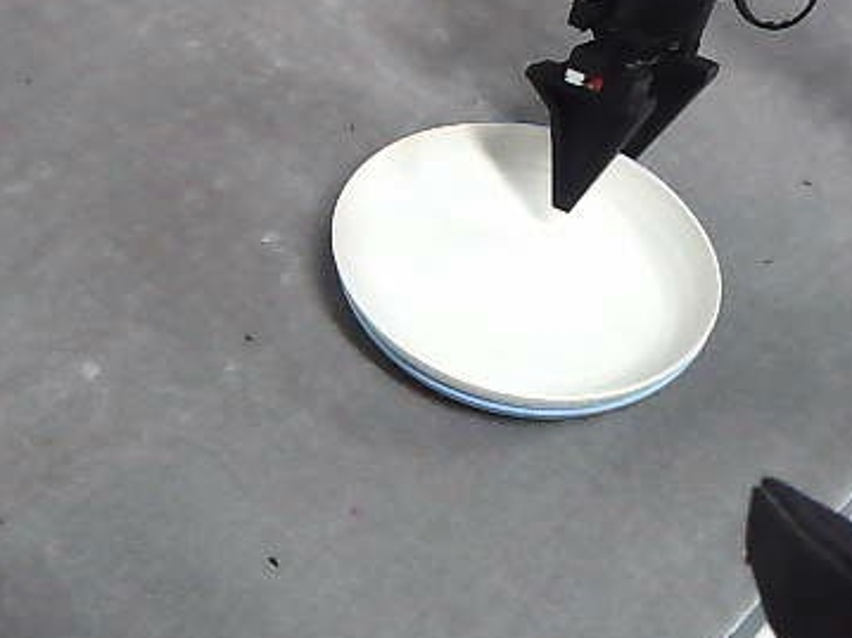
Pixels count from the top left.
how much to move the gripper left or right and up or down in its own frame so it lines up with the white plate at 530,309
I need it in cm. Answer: Right 9.0 centimetres, then down 15.0 centimetres.
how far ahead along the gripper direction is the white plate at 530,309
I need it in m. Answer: 0.409 metres.
